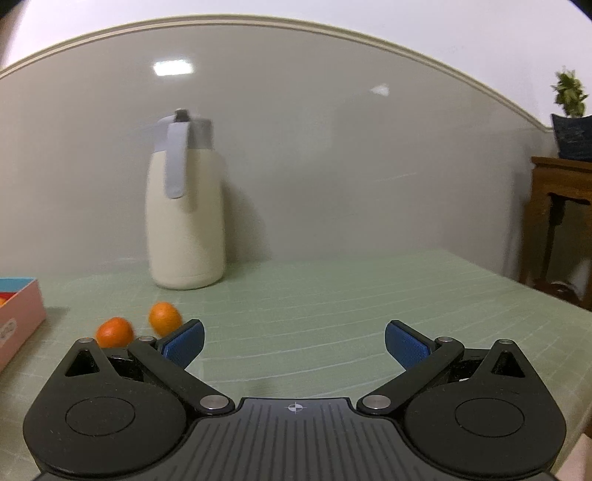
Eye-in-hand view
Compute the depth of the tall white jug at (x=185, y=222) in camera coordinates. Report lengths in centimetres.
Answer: About 36cm.
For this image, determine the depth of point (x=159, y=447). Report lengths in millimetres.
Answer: About 39mm.
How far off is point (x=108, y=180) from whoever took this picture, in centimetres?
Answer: About 45cm.
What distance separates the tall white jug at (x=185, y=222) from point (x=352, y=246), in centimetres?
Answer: About 37cm.
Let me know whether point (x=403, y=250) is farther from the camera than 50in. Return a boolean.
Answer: False
